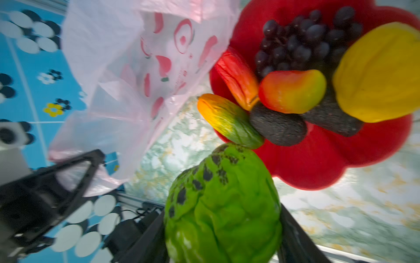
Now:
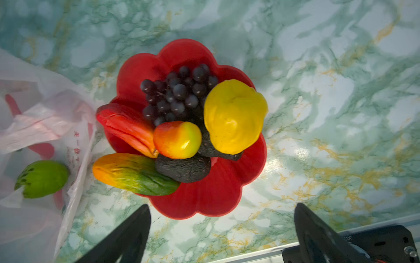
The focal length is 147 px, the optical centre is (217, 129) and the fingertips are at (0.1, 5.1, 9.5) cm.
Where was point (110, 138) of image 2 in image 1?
[213, 79]
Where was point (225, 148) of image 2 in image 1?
[363, 110]
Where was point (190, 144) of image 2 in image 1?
[313, 95]
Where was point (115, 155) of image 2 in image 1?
[215, 96]
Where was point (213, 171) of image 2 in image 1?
[304, 142]
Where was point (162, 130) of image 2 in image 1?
[278, 76]
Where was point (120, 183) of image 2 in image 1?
[216, 121]
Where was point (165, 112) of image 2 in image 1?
[277, 61]
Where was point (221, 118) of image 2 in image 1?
[375, 70]
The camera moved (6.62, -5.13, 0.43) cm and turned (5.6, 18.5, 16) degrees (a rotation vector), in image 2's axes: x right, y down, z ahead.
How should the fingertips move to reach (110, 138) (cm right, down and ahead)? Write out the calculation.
Match in image 1: (213, 79)
Lens distortion: small
Corrected for the turn = (213, 79) rotated by (-5.6, -18.5, -16) degrees = (152, 101)
Disparity in x = 152 − 110 = 42 px
Pixels from centre = 152 − 217 = -65 px
Depth = (focal length × move right − pixels from centre × move ahead) / disparity = (147 × 6.62 − (-65) × 0.43) / 42 = (973.14 − (-27.95)) / 42 = 1001.09 / 42 = 23.8 cm
Right of the camera = (x − centre x) × depth / focal length = (110 − 217) × 23.8 / 147 = -17.3 cm
Down from the camera = (y − centre y) × depth / focal length = (138 − 129) × 23.8 / 147 = 1.5 cm
From the fingertips = (right, down, depth) − fingertips = (-17.3, 1.5, 23.8) − (0.1, 5.1, 9.5) = (-17.4, -3.6, 14.3) cm
Between the fingers? no
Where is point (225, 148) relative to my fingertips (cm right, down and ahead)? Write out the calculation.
Match in image 1: (363, 110)
Lens distortion: small
Corrected for the turn = (363, 110) rotated by (-5.6, -18.5, -16) degrees = (283, 102)
Disparity in x = 283 − 225 = 58 px
Pixels from centre = 283 − 217 = 66 px
Depth = (focal length × move right − pixels from centre × move ahead) / disparity = (147 × 6.62 − 66 × 0.43) / 58 = (973.14 − 28.38) / 58 = 944.76 / 58 = 16.3 cm
Right of the camera = (x − centre x) × depth / focal length = (225 − 217) × 16.3 / 147 = 0.9 cm
Down from the camera = (y − centre y) × depth / focal length = (148 − 129) × 16.3 / 147 = 2.1 cm
From the fingertips = (right, down, depth) − fingertips = (0.9, 2.1, 16.3) − (0.1, 5.1, 9.5) = (0.8, -3.0, 6.8) cm
Between the fingers? no
